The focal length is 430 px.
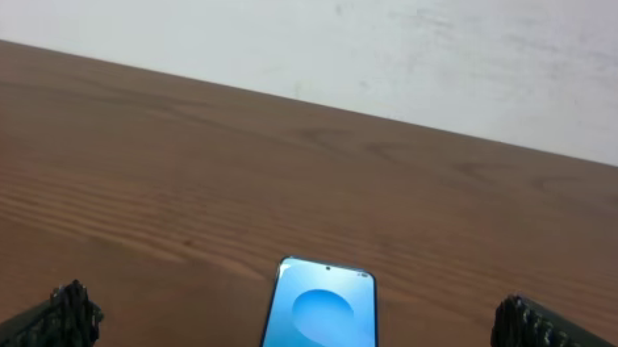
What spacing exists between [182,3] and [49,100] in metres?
0.217

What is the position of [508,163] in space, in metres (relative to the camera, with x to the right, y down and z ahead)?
(0.263, -0.013, 0.574)

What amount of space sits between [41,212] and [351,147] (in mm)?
338

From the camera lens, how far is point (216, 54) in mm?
611

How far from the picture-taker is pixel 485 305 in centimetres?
34.4

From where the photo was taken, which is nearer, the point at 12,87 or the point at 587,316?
the point at 587,316

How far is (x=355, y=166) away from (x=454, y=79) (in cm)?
21.4

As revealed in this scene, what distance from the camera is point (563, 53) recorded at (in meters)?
0.562

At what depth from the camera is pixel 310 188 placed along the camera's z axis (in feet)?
1.451

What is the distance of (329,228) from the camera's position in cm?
39.3

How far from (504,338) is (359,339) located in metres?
0.200

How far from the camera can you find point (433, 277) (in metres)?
0.361

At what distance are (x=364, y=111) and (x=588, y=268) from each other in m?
0.339

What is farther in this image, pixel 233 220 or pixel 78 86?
pixel 78 86

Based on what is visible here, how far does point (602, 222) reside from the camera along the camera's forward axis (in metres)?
0.487

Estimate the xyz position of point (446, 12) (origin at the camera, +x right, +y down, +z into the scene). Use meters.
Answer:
(0.176, -0.207, 0.551)

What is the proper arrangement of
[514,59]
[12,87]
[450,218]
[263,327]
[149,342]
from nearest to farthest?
[149,342] → [263,327] → [450,218] → [12,87] → [514,59]

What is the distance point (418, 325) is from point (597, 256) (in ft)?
0.769

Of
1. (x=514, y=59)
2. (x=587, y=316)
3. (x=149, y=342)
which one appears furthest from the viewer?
(x=514, y=59)

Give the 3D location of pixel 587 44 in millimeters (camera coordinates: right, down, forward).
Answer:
(356, -166, 554)

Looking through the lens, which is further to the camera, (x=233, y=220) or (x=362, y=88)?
(x=362, y=88)

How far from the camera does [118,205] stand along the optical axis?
36.5cm

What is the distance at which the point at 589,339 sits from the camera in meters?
0.076
